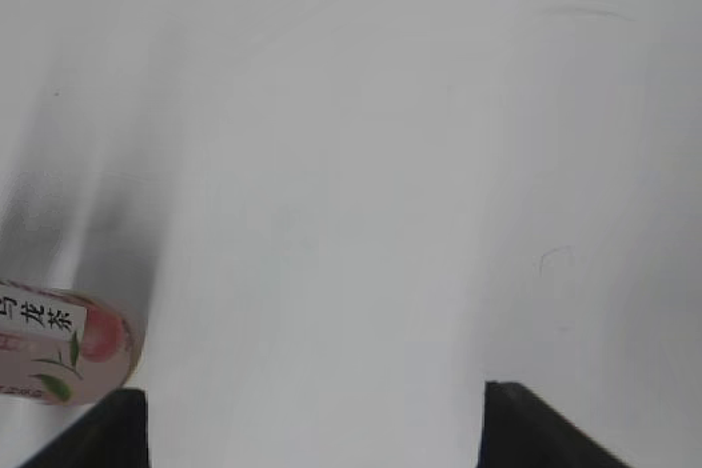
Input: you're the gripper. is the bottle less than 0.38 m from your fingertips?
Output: yes
